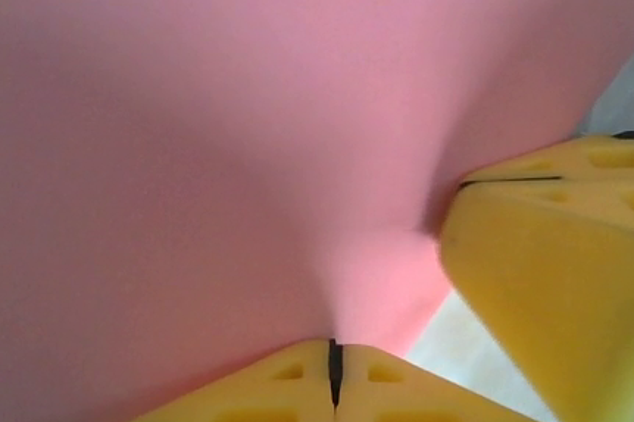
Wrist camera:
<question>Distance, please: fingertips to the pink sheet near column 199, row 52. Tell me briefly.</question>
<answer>Approximately 57 millimetres.</answer>
